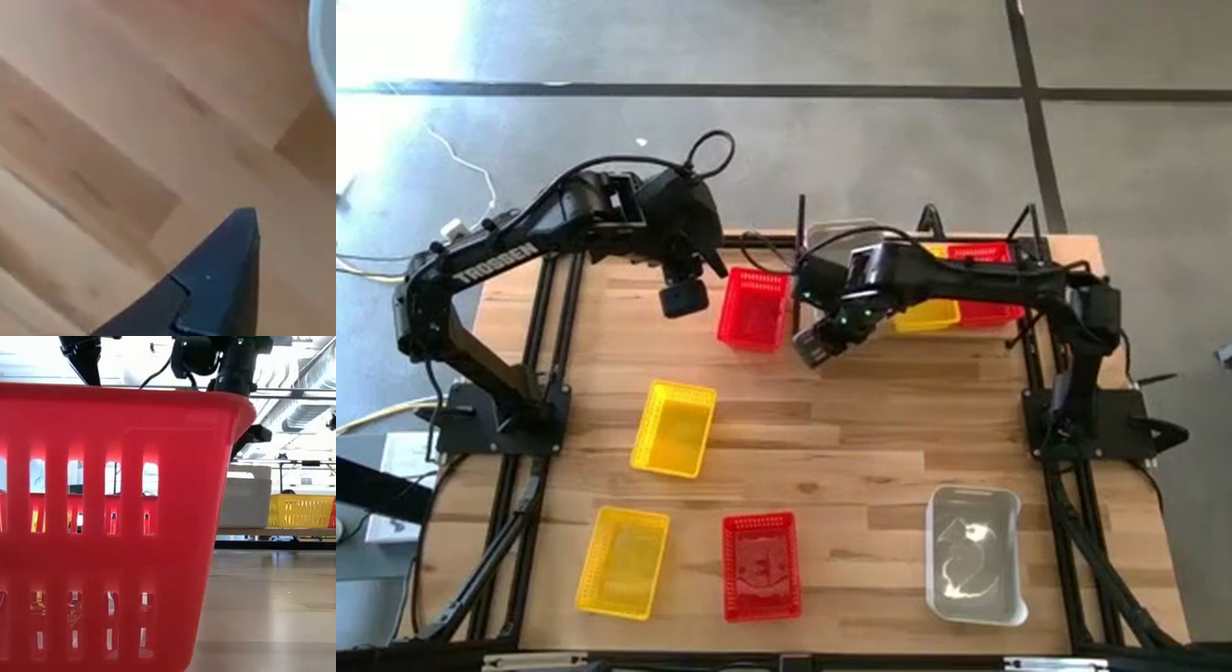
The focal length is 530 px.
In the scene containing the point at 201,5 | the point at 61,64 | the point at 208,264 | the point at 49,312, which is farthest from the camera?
the point at 49,312

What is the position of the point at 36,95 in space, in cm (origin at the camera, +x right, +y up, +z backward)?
(-6.1, 3.5, -26.2)

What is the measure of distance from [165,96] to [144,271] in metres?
0.085

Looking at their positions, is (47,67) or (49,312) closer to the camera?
(47,67)

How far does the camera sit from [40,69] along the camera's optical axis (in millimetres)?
259

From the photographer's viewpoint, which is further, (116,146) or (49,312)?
(49,312)

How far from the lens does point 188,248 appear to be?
0.840 feet

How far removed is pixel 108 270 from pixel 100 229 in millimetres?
21

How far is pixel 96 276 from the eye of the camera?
27.2 cm

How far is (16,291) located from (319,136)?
0.559ft

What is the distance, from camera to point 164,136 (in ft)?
0.815

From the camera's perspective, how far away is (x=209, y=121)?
0.791 feet

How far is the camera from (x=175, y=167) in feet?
0.820

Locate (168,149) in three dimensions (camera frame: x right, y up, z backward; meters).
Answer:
(0.001, 0.009, -0.249)

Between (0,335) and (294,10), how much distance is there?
0.219 m

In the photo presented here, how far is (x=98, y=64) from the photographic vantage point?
0.251 m

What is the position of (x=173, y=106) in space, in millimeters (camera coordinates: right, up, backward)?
(3, 28, -244)

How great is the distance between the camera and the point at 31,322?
0.287m

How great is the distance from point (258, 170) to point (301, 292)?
2.42 inches

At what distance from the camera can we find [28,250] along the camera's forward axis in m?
0.279

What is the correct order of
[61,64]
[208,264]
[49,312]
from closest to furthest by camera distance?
1. [208,264]
2. [61,64]
3. [49,312]

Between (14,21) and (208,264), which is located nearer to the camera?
(208,264)

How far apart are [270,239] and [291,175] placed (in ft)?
0.104
